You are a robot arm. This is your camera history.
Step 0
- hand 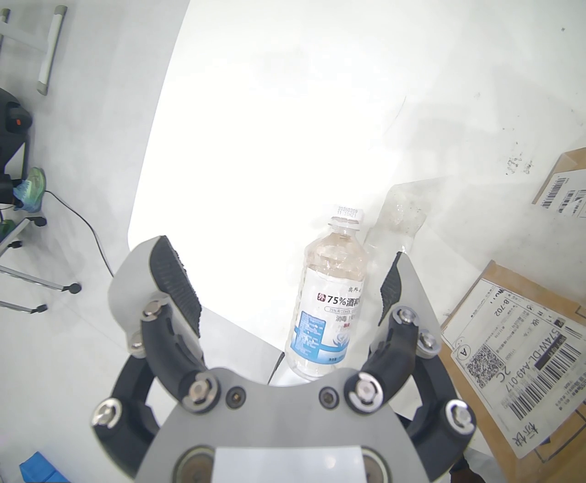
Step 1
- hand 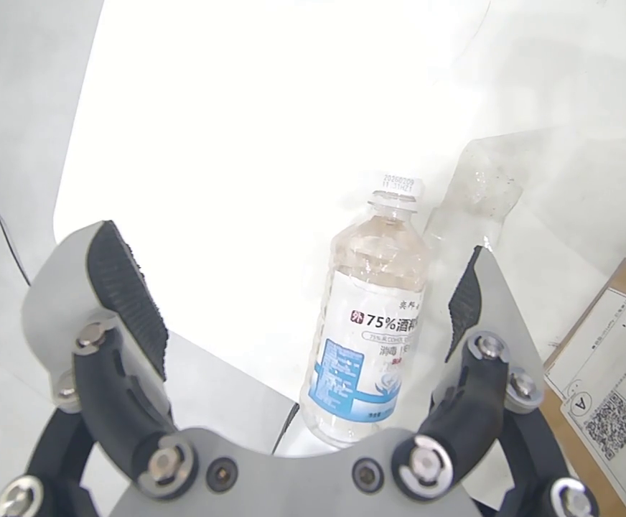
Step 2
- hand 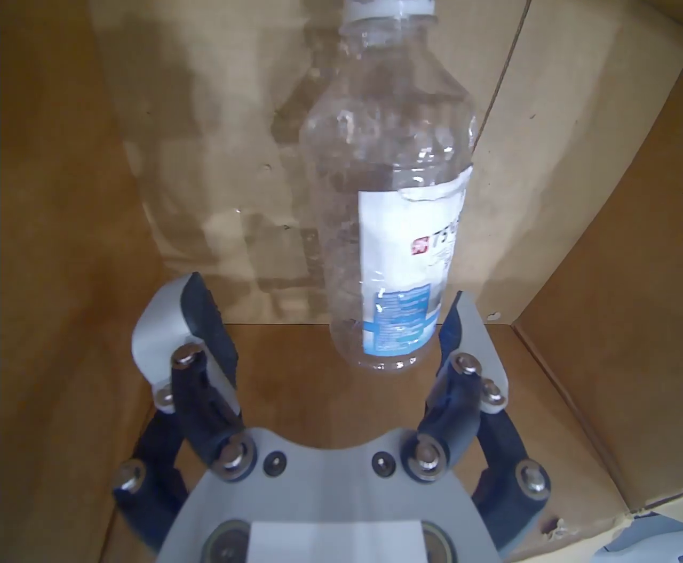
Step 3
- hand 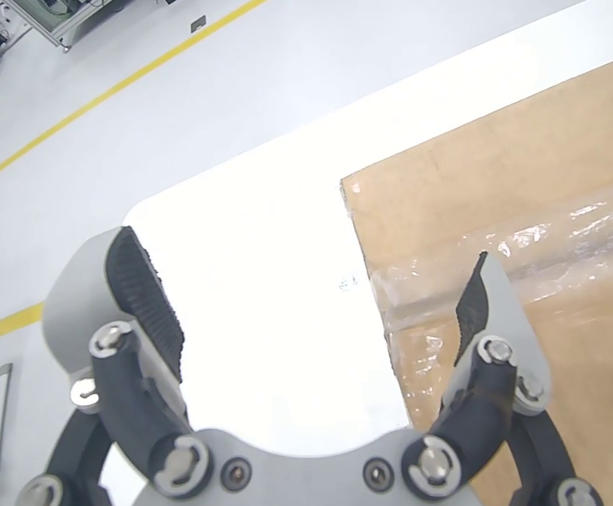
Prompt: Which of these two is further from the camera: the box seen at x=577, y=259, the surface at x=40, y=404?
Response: The surface at x=40, y=404.

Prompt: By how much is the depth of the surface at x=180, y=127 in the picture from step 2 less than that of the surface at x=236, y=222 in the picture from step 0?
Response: 164mm.

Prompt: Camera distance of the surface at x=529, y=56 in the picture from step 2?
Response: Approx. 107mm.

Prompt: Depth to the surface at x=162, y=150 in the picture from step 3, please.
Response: Approx. 1711mm.

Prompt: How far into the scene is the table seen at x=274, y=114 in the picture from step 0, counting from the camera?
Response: Approx. 242mm.

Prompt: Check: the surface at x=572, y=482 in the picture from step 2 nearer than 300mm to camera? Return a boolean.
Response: True

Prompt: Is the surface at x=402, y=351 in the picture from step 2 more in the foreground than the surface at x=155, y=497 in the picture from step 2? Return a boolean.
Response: False

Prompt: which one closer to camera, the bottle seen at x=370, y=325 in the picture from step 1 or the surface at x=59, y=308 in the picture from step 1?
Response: The surface at x=59, y=308 in the picture from step 1.

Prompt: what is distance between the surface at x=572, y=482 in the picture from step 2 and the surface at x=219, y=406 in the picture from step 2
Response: Approx. 211mm.

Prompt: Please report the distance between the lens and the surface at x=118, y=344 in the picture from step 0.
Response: Approx. 1260mm.

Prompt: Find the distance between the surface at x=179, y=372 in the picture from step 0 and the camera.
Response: Approx. 66mm.

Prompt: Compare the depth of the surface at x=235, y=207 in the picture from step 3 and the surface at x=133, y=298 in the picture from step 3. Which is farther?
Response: The surface at x=235, y=207 in the picture from step 3.

